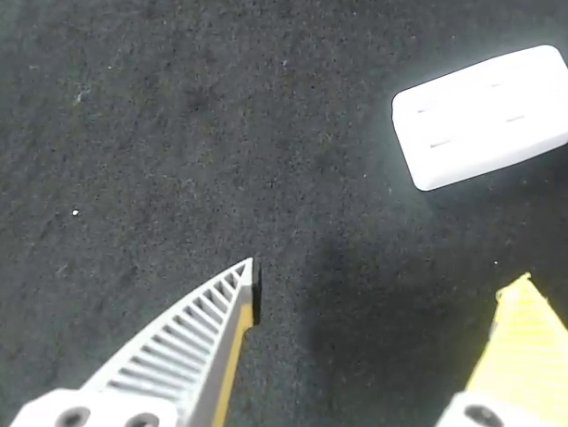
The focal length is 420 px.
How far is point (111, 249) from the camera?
0.541ft

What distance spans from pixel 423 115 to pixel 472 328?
6.8cm

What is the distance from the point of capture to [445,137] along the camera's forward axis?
12.6cm

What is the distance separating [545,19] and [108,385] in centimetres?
17.1

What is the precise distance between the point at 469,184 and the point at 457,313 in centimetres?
4.2

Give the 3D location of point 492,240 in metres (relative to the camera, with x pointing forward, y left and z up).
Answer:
(0.136, -0.067, -0.009)

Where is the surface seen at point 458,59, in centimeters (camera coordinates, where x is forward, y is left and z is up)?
(14.9, -6.1, 5.4)

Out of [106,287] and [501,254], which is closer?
[501,254]

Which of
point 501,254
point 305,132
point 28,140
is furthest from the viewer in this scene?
point 28,140

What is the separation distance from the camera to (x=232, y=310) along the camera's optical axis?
0.345 feet

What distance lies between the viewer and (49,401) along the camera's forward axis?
7.3cm

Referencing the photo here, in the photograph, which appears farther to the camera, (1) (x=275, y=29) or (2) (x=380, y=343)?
(1) (x=275, y=29)

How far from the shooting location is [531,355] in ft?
0.304

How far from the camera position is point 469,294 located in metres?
0.135

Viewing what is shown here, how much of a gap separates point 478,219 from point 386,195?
0.030 m

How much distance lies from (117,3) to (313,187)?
0.407ft

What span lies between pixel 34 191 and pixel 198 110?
0.079 m

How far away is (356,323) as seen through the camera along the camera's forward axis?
0.140 metres

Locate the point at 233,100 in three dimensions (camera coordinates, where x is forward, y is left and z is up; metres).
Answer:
(0.165, 0.020, 0.044)

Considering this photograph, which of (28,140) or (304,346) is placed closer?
(304,346)

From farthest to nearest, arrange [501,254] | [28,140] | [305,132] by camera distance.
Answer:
1. [28,140]
2. [305,132]
3. [501,254]

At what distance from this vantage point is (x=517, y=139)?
0.121 m

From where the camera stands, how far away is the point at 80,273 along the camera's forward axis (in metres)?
0.166
